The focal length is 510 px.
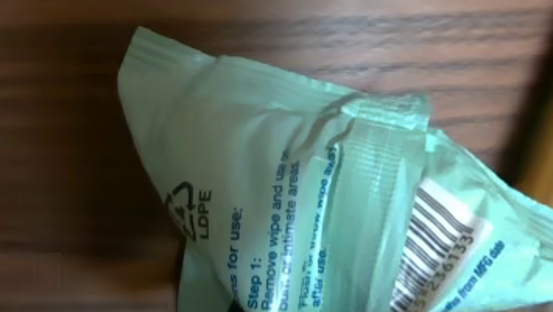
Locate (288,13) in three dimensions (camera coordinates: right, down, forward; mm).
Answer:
(3, -29, 103)

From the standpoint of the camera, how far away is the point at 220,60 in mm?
90

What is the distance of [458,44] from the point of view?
106 mm

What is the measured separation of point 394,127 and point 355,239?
1.9 centimetres

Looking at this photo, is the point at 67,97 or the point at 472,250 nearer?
the point at 472,250

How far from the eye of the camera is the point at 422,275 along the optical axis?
7.1 cm

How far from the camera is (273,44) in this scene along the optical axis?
0.340 ft

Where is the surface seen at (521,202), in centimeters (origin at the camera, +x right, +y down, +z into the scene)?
(3.9, 0.7, 7.8)

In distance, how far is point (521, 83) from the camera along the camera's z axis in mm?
108

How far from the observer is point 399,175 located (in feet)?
0.24

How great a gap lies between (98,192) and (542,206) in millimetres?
84

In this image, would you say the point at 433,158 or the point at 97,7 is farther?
the point at 97,7

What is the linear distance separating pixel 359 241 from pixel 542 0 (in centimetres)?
7.5

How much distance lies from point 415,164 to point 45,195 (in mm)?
74

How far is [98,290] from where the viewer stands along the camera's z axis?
110 millimetres

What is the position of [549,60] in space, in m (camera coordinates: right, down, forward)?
(0.061, -0.022, 0.108)

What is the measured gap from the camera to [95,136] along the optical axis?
4.10 inches

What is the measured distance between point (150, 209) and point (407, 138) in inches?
2.25

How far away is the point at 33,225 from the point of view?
0.11 m

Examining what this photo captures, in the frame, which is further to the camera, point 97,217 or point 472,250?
point 97,217

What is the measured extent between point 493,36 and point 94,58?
8.3 cm
